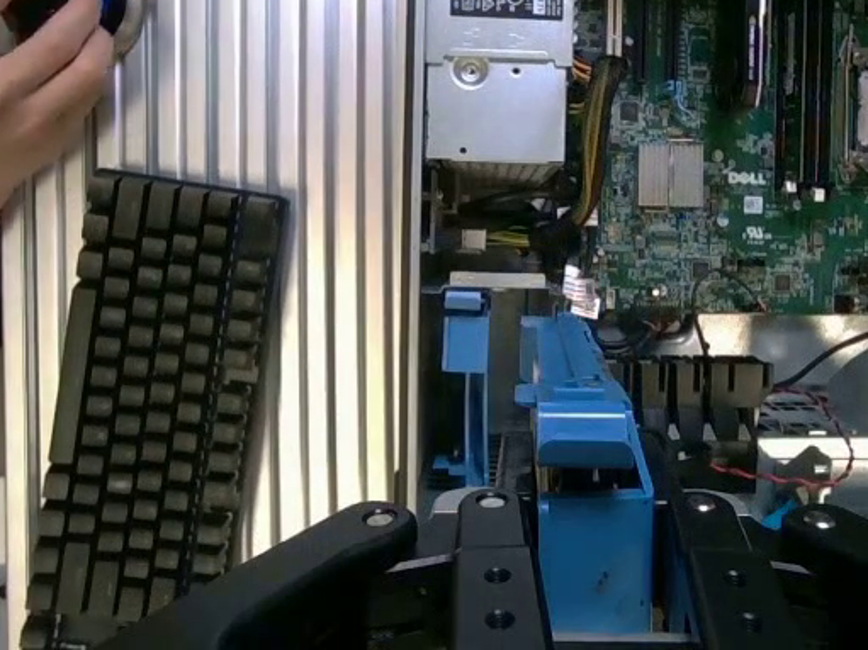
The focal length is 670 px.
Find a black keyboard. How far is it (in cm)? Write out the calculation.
Pixel: (169, 309)
Edge pixels: (57, 408), (245, 437)
Apparent size = √((245 − 57)² + (437 − 408)²) = 190 px
True size ≈ 11.9 cm
Depth = focal length × true size ÷ apparent size = 670 × 11.9 ÷ 190 = 42.0 cm
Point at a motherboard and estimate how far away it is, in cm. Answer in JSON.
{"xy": [807, 162], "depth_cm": 44.9}
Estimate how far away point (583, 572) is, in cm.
11.2
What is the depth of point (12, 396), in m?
0.452
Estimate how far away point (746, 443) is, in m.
0.381
